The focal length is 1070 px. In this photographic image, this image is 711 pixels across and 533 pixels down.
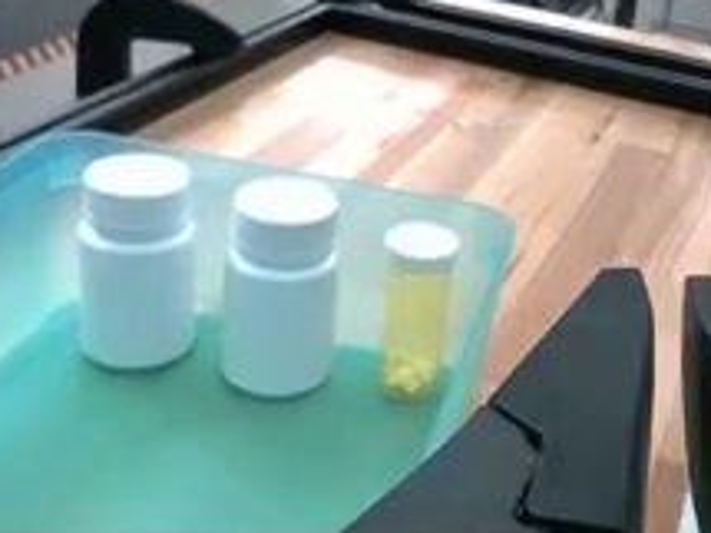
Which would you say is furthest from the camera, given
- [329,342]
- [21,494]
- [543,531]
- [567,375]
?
[329,342]

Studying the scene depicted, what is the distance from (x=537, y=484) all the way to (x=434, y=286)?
32.5 cm

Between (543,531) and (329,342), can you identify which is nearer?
(543,531)

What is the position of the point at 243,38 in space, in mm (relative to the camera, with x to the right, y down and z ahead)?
(-73, -153, 734)

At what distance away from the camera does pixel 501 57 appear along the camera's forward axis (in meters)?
0.777

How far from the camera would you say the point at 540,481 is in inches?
2.58

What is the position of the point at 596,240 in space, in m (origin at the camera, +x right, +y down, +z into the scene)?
(0.125, -0.013, 0.544)

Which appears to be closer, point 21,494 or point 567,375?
point 567,375

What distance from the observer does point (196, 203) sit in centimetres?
44.2

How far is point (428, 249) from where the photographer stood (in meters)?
0.387

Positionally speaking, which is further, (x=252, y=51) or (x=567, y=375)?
(x=252, y=51)

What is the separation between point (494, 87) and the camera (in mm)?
741

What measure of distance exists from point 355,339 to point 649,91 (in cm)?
39.0

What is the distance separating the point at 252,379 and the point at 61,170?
11.5 cm

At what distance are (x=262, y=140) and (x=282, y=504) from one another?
302mm

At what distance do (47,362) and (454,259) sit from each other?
0.508 ft

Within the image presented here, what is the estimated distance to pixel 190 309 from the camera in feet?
1.412

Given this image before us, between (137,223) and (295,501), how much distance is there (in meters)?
0.110

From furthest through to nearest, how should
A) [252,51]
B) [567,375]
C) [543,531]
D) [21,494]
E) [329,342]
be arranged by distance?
1. [252,51]
2. [329,342]
3. [21,494]
4. [567,375]
5. [543,531]

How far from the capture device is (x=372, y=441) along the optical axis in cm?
39.5

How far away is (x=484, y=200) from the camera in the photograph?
1.900ft

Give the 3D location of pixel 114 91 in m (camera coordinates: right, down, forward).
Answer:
(-0.132, -0.100, 0.633)

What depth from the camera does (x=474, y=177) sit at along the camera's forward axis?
60.6cm
